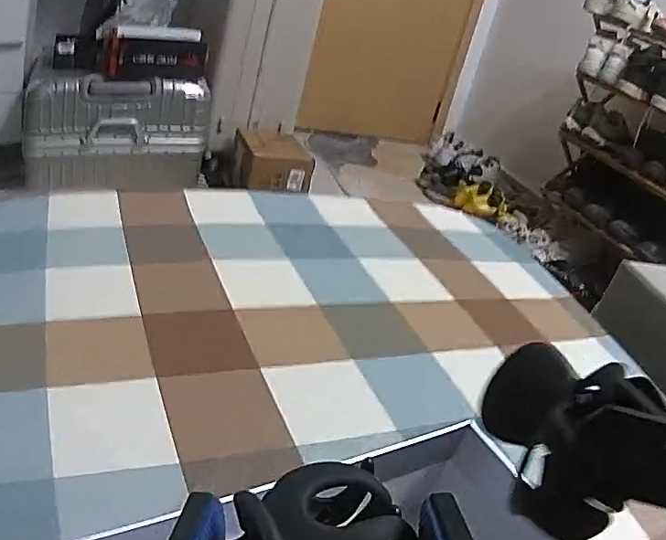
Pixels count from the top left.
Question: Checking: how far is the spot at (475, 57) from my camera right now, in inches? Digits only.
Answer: 95.2

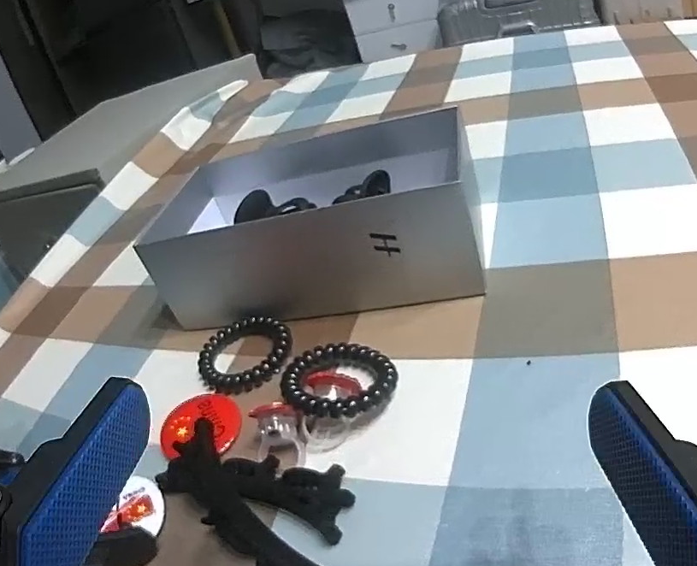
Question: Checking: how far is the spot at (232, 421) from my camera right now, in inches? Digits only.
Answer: 9.4

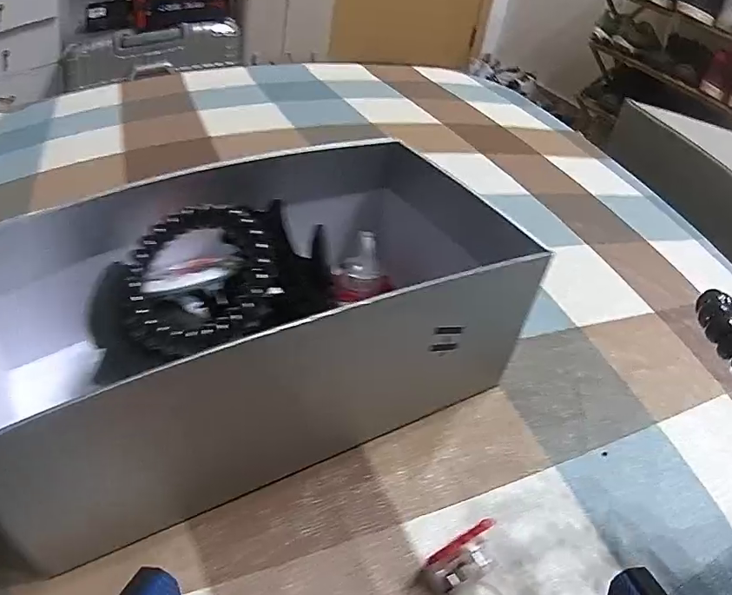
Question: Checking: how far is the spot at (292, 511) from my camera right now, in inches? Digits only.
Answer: 6.1

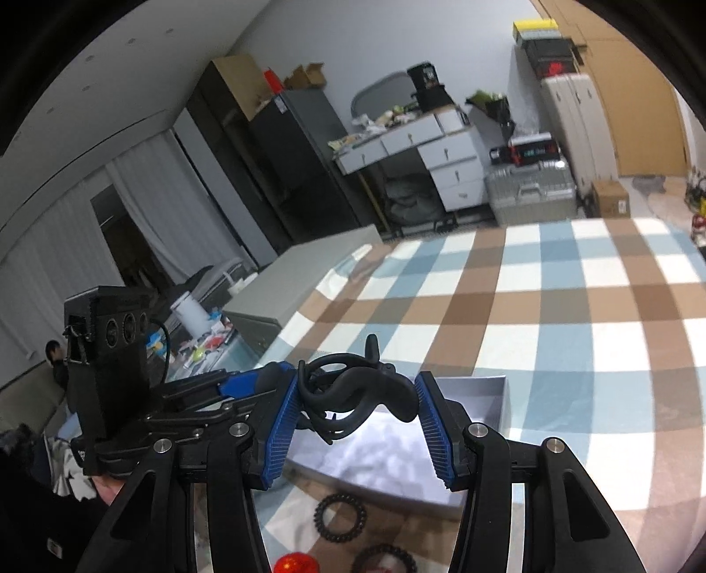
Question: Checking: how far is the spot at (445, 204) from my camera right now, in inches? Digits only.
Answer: 63.9

